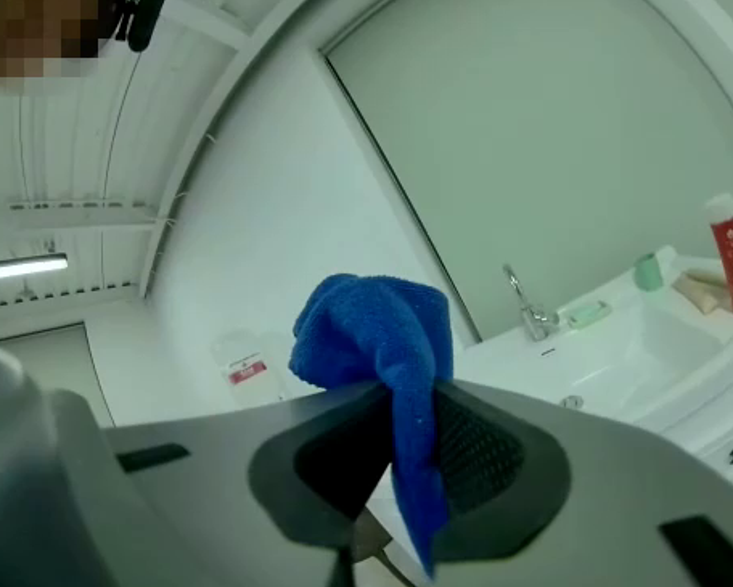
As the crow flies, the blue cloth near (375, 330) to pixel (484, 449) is 6.1 cm.
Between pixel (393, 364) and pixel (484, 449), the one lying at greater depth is pixel (393, 364).
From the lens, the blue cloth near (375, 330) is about 10.4 cm away.
